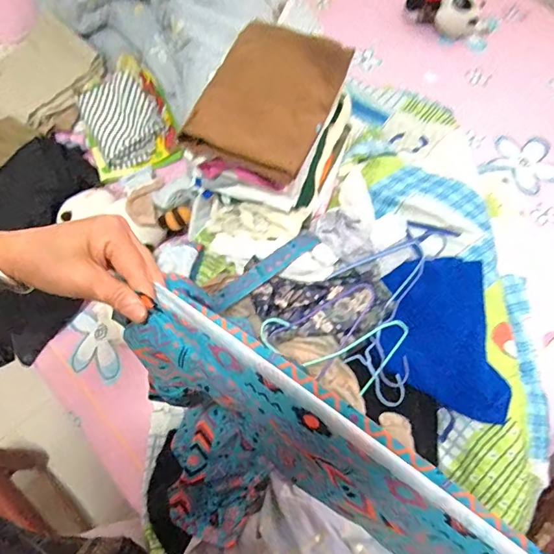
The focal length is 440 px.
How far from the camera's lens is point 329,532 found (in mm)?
613

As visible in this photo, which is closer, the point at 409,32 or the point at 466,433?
the point at 466,433

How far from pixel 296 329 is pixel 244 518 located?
30.0 cm

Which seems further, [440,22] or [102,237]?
[440,22]

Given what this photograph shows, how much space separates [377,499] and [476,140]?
935mm

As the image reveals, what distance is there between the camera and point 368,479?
0.309m

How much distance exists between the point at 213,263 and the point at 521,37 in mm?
1026

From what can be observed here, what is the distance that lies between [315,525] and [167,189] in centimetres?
65.8

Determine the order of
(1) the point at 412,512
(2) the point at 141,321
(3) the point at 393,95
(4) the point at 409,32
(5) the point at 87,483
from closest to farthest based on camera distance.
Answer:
(1) the point at 412,512, (2) the point at 141,321, (3) the point at 393,95, (4) the point at 409,32, (5) the point at 87,483

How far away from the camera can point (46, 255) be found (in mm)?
314

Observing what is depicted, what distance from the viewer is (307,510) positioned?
631 millimetres

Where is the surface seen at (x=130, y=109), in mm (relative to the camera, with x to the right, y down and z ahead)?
(-365, -418, 1102)

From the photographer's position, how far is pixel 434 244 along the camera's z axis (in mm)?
788

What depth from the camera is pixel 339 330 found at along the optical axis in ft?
2.469

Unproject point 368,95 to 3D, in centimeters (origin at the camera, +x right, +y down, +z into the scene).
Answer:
(20.9, -41.6, 101.3)

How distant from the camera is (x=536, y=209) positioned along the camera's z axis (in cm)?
95.3

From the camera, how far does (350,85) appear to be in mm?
1013

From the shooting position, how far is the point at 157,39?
1.038 meters

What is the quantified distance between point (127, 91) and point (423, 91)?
73.9cm

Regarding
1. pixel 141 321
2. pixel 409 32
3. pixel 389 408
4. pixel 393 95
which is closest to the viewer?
pixel 141 321

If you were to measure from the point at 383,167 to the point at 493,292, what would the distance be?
32.6 cm

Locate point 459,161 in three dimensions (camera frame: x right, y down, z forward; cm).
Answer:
(38.8, -24.5, 94.0)

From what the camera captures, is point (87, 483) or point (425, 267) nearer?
point (425, 267)
